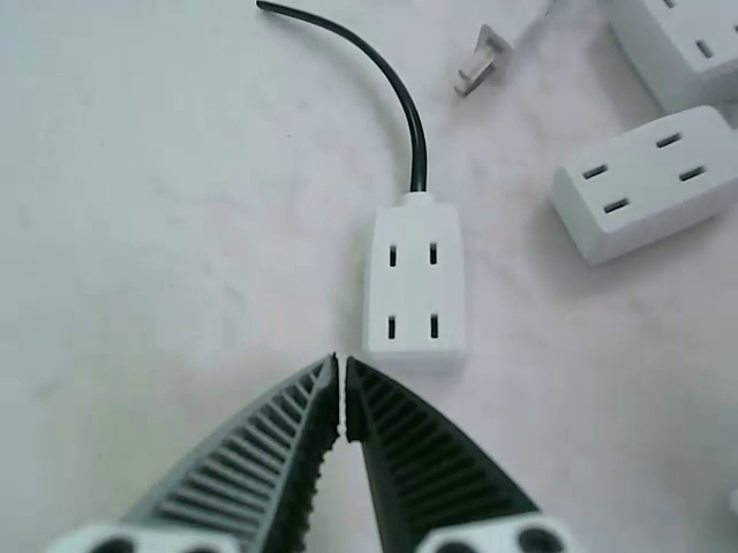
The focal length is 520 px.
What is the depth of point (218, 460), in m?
0.091
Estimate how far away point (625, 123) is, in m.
0.171
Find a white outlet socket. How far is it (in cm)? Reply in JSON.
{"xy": [414, 280], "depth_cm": 14.8}
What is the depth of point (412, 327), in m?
0.143
